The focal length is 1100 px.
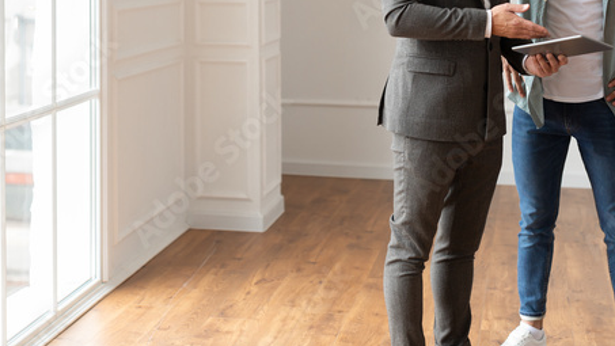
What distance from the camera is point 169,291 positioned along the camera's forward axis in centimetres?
408

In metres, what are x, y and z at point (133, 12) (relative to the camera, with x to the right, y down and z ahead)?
(-0.67, -0.62, 4.24)

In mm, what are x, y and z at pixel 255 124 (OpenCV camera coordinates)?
(-231, -220, 4939)

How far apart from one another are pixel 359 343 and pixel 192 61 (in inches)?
74.1

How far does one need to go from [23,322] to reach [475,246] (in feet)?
4.73

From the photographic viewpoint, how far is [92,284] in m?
4.02

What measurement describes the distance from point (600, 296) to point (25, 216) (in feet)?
6.69

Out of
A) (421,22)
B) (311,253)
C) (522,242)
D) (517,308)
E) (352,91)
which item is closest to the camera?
(421,22)

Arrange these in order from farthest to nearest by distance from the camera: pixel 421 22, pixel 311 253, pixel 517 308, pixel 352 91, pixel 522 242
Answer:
pixel 352 91
pixel 311 253
pixel 517 308
pixel 522 242
pixel 421 22

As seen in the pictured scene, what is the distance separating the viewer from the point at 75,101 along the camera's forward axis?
373 centimetres

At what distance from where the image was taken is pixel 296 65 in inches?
245

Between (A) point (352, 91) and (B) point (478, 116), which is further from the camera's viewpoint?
(A) point (352, 91)

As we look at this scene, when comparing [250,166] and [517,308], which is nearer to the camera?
[517,308]

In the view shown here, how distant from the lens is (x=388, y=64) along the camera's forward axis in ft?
20.1

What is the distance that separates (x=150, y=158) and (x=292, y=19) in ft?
6.34

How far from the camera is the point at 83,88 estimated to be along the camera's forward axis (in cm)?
384

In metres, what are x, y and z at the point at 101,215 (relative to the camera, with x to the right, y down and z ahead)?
(-0.74, 0.15, 4.01)

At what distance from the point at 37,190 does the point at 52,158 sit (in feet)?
0.48

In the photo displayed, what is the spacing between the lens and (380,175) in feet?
20.4

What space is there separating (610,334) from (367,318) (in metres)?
0.80

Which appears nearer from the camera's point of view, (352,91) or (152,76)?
(152,76)

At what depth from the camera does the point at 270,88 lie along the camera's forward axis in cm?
509

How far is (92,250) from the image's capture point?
4.04 metres
